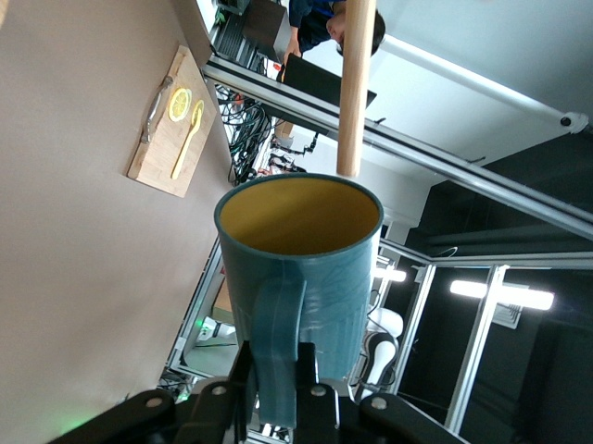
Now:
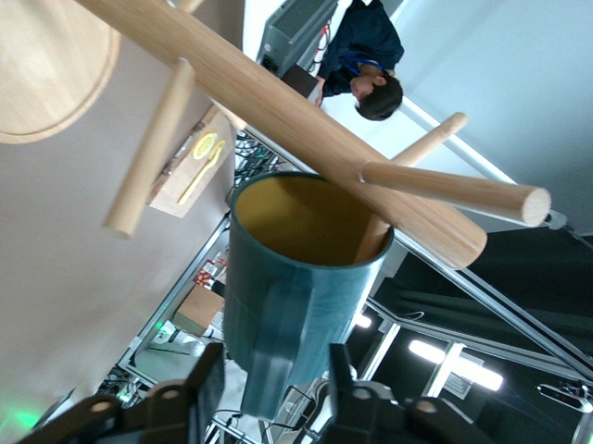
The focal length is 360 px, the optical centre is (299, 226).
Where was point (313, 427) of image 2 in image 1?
[370, 380]
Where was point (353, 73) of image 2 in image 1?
[326, 16]
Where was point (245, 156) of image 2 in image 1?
[234, 125]
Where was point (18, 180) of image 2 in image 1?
out of view
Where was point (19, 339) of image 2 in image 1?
[39, 343]
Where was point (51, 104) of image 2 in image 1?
out of view
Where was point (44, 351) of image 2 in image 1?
[75, 355]
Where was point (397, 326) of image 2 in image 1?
[432, 268]
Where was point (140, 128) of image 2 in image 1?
[91, 78]
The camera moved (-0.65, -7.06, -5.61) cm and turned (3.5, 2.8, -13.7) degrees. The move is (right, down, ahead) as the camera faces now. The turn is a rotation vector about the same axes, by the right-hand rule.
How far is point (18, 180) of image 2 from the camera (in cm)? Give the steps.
Same point in image 1: out of view, so can't triangulate
Depth by eye ≈ 31.8 cm
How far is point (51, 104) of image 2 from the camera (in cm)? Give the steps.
Same point in image 1: out of view, so can't triangulate
Depth by eye ≈ 28.4 cm
